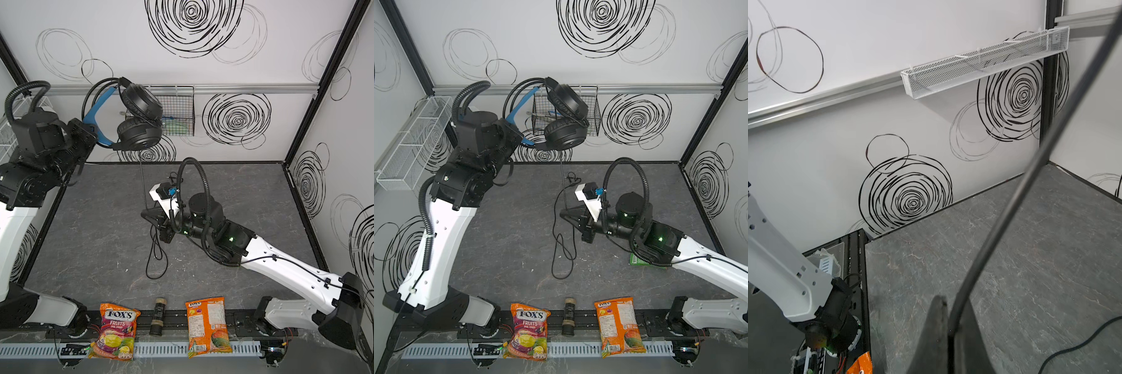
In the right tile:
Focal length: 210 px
**Question:** Which has the larger distance to the camera, point [779, 287] or point [773, 98]? Reply in plain English.
**Answer:** Point [773, 98] is deeper.

**Question:** What depth does the camera see point [803, 342] at? Reply in plain English.
**Answer:** Its depth is about 0.464 m.

**Question:** distance point [917, 312] and point [810, 55]
Reply in plain English.
**Answer:** Roughly 0.576 m.

